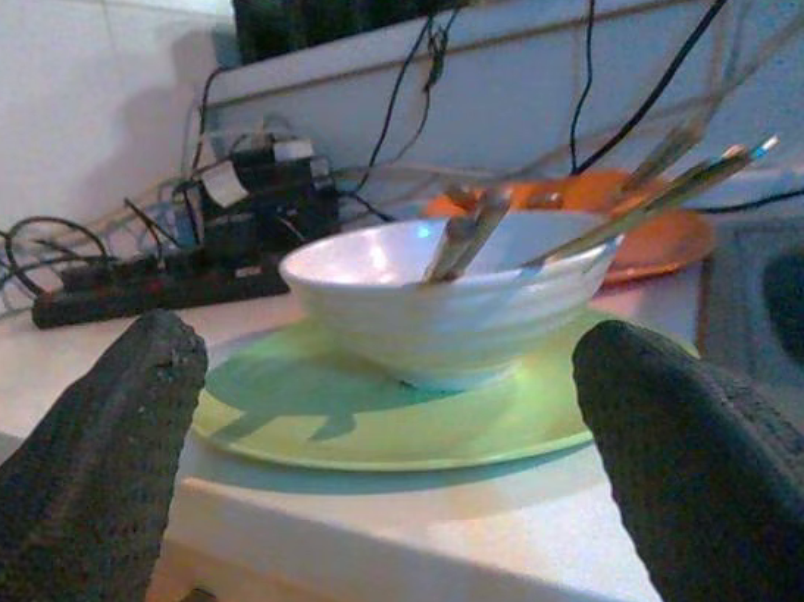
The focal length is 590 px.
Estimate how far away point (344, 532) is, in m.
0.202
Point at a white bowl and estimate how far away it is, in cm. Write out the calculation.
Pixel: (453, 336)
Opposite edges: (313, 316), (594, 291)
Span in pixels = √((594 − 313)² + (316 − 291)²) = 282 px
True span ≈ 12.0 cm
Distance from the camera = focal length × true span ÷ span in pixels = 590 × 12.0 ÷ 282 = 25.1 cm
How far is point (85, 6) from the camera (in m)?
0.706
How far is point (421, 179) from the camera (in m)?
0.706
